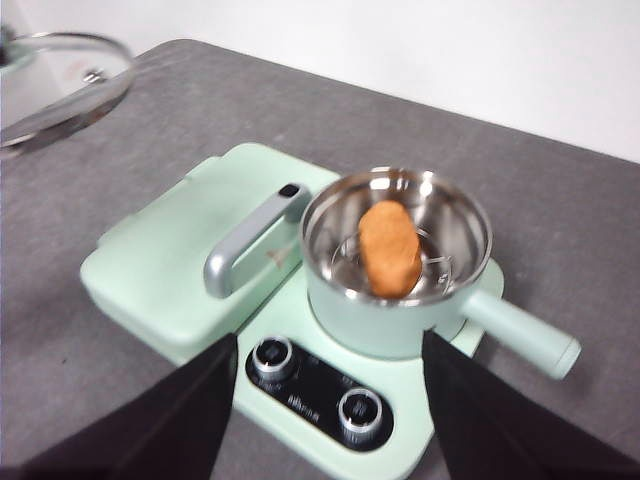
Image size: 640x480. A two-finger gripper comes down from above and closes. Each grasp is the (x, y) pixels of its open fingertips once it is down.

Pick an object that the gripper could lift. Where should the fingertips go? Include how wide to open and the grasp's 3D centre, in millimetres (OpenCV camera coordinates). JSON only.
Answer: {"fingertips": [[325, 414], [395, 421]], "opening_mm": 54, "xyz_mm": [25, 138, 348]}

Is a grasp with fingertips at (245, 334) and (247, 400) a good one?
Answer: No

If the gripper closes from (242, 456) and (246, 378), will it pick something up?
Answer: No

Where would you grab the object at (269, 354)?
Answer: [[255, 340], [297, 383]]

